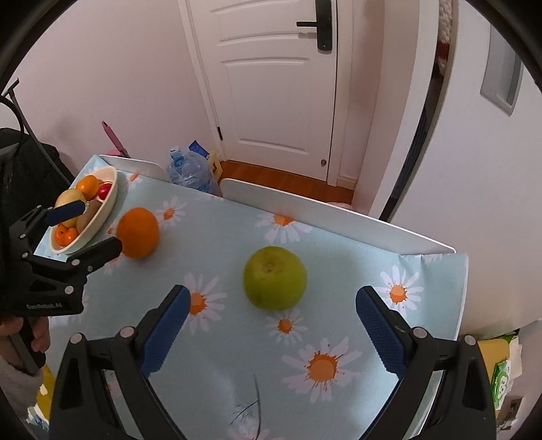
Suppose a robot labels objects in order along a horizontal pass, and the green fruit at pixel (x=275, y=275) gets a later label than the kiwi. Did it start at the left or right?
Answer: Left.
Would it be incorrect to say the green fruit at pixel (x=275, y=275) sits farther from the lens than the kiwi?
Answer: Yes.
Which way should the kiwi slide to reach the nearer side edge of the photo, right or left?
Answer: Left.
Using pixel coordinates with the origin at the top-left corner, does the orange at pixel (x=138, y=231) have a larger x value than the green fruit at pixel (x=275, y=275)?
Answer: No.
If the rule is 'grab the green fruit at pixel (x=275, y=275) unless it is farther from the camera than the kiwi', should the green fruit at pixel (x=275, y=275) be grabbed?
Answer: Yes.
